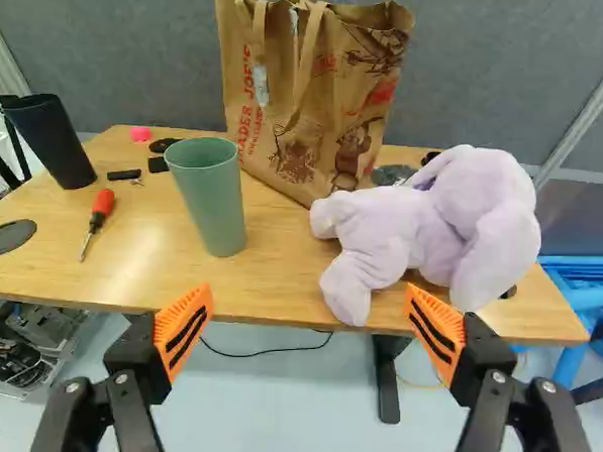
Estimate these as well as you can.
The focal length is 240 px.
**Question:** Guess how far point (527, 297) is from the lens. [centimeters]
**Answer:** 35.9 cm

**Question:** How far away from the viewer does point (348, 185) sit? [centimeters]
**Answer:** 47.4 cm

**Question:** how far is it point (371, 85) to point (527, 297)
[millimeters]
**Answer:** 409 mm

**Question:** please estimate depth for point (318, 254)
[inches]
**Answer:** 16.3 in

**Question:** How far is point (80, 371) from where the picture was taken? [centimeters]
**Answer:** 88.7 cm

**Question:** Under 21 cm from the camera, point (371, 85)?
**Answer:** no

